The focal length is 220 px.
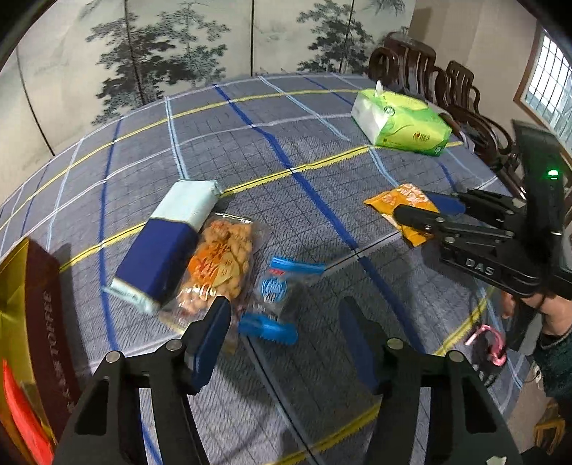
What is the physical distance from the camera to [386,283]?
0.524 feet

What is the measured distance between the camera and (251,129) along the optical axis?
0.882 ft

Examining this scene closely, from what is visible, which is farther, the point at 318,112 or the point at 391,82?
the point at 391,82

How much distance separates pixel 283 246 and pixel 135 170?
0.678ft

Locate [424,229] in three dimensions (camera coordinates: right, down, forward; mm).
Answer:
(112, -3, 155)

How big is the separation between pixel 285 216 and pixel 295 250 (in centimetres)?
3.3

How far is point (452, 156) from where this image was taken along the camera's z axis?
295 mm

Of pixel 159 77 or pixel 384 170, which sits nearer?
pixel 384 170

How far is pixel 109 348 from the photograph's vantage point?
112mm

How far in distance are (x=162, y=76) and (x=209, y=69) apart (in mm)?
198

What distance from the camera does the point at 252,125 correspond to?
0.901ft

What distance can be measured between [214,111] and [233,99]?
55 mm

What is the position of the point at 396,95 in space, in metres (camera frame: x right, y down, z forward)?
(0.155, -0.195, 0.244)

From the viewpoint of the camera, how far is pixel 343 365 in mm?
125

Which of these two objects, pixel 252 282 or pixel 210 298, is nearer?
pixel 210 298

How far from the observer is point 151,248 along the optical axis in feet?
0.461

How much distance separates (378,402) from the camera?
0.109 m

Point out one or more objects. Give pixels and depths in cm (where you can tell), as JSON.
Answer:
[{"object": "gold-lined toffee box", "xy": [37, 308]}, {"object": "small blue candy packet", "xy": [276, 290], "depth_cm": 13.4}, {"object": "red packet", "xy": [19, 406]}]
